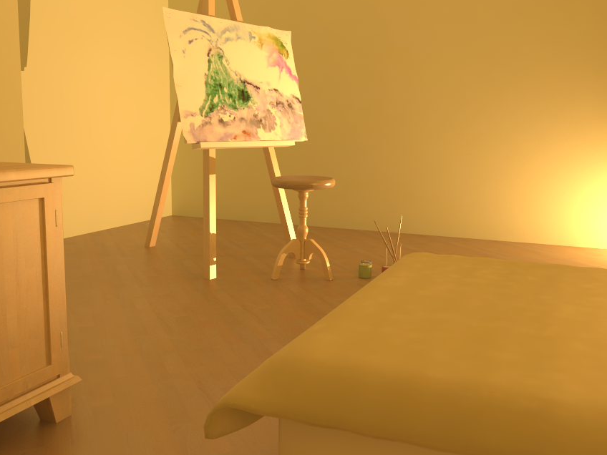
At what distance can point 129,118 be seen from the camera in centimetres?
519

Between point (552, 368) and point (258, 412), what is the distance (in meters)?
0.51

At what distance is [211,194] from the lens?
351cm

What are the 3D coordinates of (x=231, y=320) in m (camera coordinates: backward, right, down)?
(-2.74, -0.31, 0.40)

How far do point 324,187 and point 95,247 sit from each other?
1.83m

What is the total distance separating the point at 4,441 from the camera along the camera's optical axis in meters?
1.69

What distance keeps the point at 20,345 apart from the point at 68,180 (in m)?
3.19

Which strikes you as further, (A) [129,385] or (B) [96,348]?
(B) [96,348]

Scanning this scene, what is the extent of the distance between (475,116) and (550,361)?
379 centimetres

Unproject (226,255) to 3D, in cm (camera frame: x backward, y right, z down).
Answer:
(-408, -49, 18)

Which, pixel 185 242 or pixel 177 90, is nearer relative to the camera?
pixel 177 90

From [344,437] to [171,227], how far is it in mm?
4177

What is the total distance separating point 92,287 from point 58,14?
2219 mm

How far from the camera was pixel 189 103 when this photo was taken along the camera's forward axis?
132 inches

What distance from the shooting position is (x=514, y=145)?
4.60 m

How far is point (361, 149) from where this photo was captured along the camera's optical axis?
5050 mm

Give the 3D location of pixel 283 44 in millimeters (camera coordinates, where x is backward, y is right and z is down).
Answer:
(-4046, -126, -1173)

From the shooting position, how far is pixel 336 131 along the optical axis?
511 centimetres

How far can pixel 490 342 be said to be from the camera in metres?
1.23

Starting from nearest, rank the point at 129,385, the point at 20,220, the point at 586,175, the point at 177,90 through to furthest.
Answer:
the point at 20,220, the point at 129,385, the point at 177,90, the point at 586,175

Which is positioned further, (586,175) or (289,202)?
(289,202)

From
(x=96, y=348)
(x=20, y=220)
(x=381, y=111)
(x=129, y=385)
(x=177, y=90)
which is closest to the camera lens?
(x=20, y=220)

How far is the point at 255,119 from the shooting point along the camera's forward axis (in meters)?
3.76
